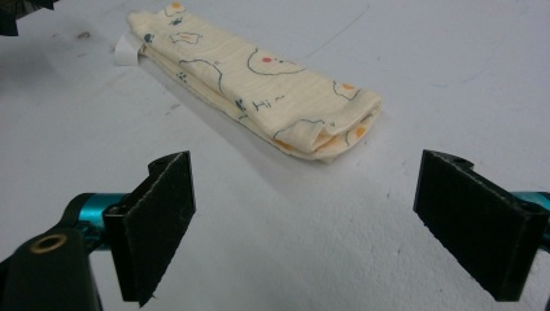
What distance is the surface at (117,232) from the camera at, in cm?
6.4
the depth at the surface at (485,257), in cm?
7.1
depth of the surface at (369,61)
I need it in cm.
24.8
Report the depth value at the surface at (33,115). I need it in cm.
27.5
